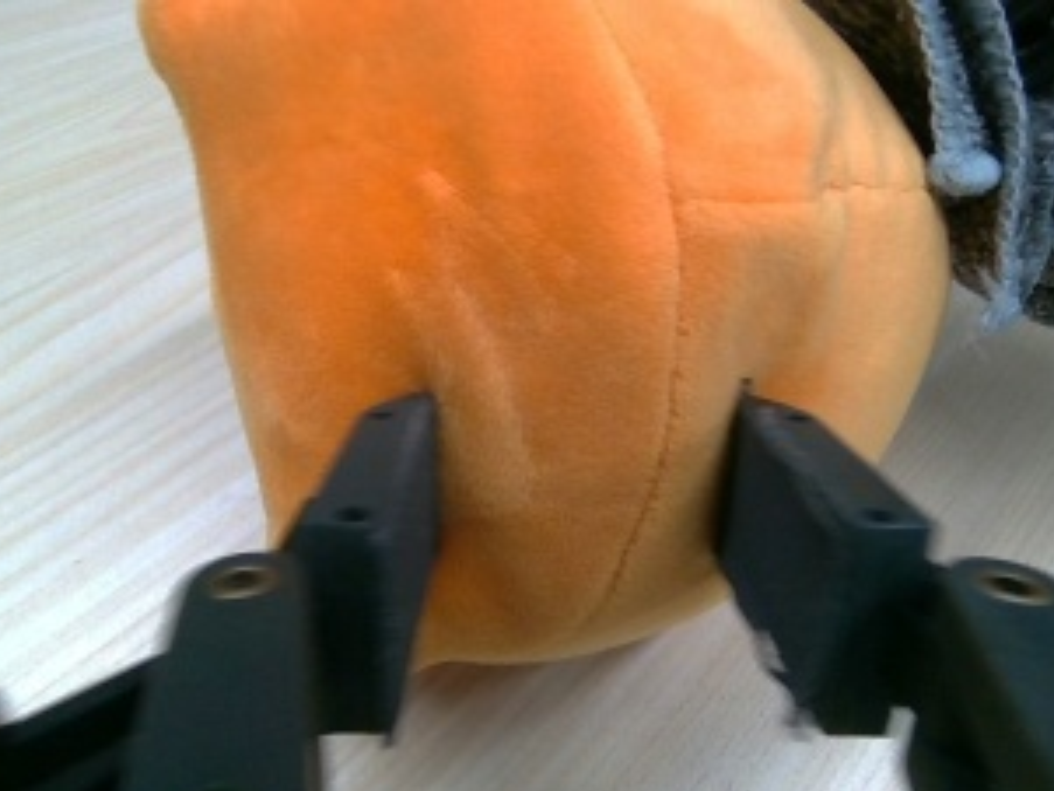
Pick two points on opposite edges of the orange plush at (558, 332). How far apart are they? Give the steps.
Physical size ~ 10.0 cm
Endpoints: (225, 332), (933, 332)
Size in pixels = 933 - 225 = 708 px
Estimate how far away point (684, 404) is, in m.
0.089
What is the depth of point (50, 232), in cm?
21.8
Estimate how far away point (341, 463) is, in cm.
8.0
